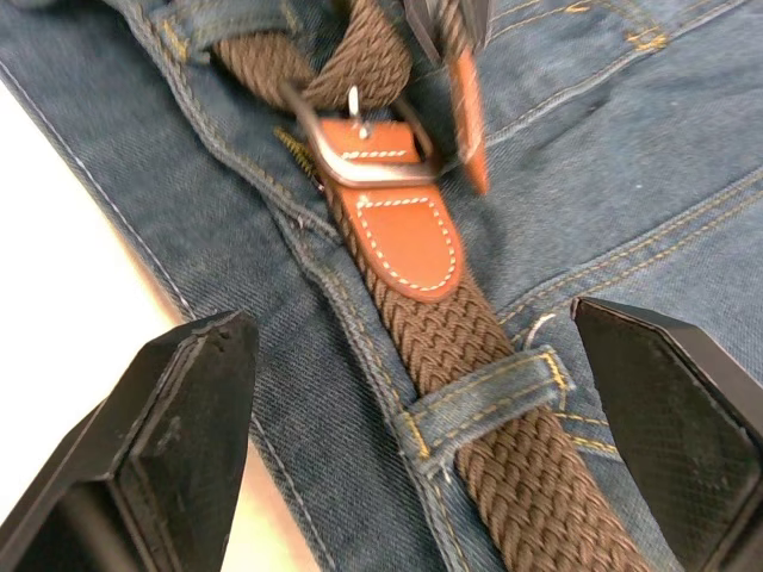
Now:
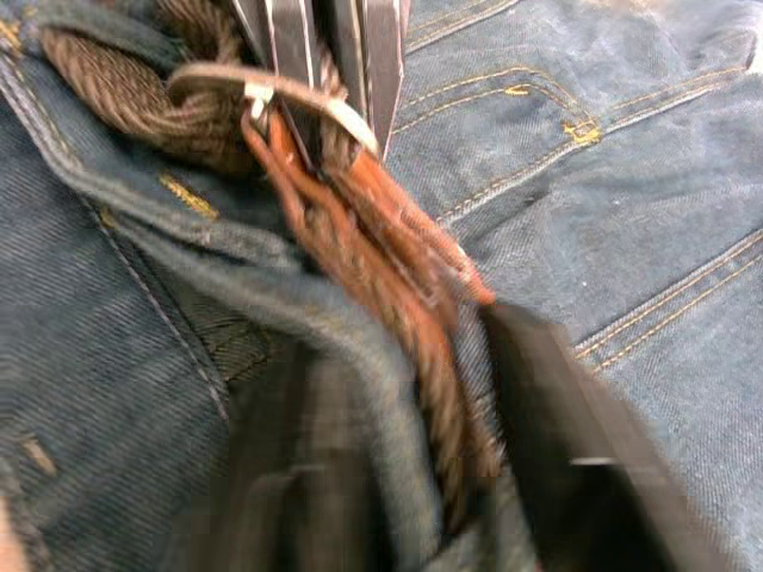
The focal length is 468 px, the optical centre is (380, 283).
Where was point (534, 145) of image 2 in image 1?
[597, 56]
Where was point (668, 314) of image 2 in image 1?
[721, 209]
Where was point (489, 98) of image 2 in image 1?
[550, 17]
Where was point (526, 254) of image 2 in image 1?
[584, 159]
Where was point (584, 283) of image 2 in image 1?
[639, 185]
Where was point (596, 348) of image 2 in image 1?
[648, 240]
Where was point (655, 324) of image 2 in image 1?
[707, 219]
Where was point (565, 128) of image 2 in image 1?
[629, 37]
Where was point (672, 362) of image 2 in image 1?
[722, 253]
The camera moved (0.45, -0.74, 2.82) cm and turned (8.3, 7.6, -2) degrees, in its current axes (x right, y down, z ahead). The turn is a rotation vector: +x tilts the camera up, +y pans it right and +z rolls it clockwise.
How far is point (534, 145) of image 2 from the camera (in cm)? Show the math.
Match in image 1: (597, 56)
Lens distortion: small
With the camera's turn undone = (597, 56) rotated by (-8.3, -7.6, 2) degrees = (522, 149)
Parallax in x = 522 - 534 = -12 px
Pixels from centre = 522 - 380 = 142 px
Depth = (focal length * move right - pixels from centre * move ahead) / parallax = (468 * 0.45 - 142 * 2.82) / (-12) = (210.6 - 400.44) / (-12) = -189.84 / (-12) = 15.8 cm
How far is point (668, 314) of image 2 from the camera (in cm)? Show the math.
Match in image 1: (721, 209)
Lens distortion: small
With the camera's turn undone = (721, 209) rotated by (-8.3, -7.6, 2) degrees = (632, 290)
Parallax in x = 632 - 668 = -36 px
Pixels from centre = 632 - 380 = 252 px
Depth = (focal length * move right - pixels from centre * move ahead) / parallax = (468 * 0.45 - 252 * 2.82) / (-36) = (210.6 - 710.64) / (-36) = -500.04 / (-36) = 13.9 cm
